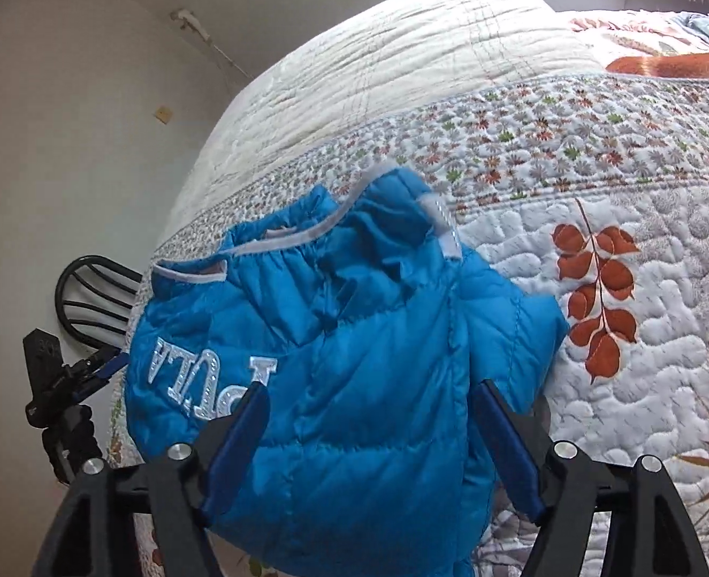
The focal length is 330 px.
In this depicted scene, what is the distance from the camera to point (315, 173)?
37.7 cm

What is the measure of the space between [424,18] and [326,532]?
0.71 metres

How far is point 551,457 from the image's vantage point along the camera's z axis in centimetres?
6.5

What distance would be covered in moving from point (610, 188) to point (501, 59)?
23.0 cm

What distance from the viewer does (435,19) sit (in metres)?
0.42

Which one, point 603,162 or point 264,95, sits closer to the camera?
point 603,162

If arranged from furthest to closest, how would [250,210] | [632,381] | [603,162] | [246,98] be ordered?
[246,98], [250,210], [603,162], [632,381]

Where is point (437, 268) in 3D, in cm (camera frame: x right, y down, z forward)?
(4.5, -1.1, 17.3)

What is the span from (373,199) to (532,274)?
112 millimetres

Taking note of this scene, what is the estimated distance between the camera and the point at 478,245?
216 mm

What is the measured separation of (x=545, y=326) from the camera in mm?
142

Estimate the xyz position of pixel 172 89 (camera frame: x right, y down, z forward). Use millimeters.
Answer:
(-976, -1054, 1314)

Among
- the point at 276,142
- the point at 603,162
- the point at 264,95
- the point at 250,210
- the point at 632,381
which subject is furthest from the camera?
the point at 264,95

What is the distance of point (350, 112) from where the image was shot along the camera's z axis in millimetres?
410

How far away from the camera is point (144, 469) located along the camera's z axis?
65 mm

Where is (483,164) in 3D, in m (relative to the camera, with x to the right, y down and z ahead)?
(0.102, -0.100, 0.236)

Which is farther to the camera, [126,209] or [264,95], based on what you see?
[126,209]

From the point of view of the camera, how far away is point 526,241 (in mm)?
194

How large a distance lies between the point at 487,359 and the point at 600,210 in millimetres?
133

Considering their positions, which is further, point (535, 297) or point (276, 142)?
point (276, 142)

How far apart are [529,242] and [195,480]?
8.47 inches

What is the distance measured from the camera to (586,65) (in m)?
0.21

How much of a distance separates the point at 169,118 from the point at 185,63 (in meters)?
0.41
